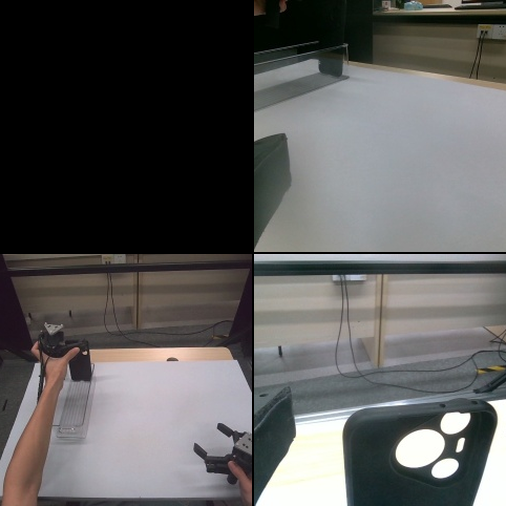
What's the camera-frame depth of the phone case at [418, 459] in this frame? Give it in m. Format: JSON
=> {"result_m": 0.28}
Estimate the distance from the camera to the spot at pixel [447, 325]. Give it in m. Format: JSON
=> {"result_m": 1.54}
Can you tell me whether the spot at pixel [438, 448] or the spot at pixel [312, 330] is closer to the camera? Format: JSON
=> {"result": "spot at pixel [438, 448]"}
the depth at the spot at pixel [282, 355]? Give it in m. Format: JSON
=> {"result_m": 1.73}
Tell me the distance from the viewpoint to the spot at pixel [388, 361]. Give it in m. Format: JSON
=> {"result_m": 1.71}
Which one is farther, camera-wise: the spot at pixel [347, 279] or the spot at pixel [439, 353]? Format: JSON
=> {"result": "spot at pixel [439, 353]"}
